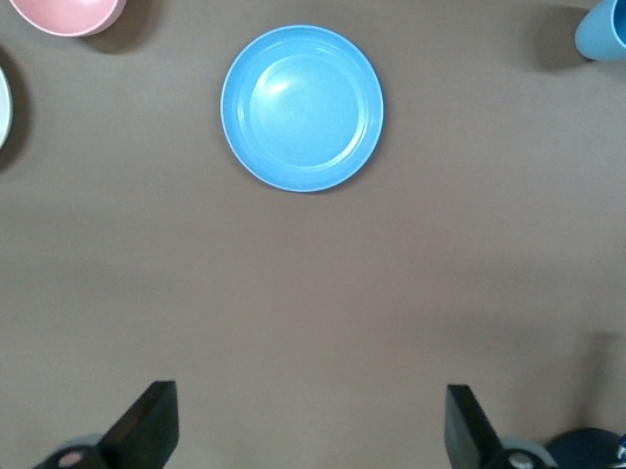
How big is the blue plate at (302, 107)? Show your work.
True span ≈ 20.2 cm
Opposite edges: (302, 25), (302, 192)
Apparent span = 192 − 25 = 167 px
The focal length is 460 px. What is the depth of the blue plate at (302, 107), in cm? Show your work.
Depth = focal length × true span ÷ apparent span = 460 × 20.2 ÷ 167 = 55.6 cm
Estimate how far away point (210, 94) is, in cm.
57.6
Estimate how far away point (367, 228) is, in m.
0.60
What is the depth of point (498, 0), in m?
0.55
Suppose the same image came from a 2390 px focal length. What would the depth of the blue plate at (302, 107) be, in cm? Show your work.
Depth = focal length × true span ÷ apparent span = 2390 × 20.2 ÷ 167 = 289.1 cm
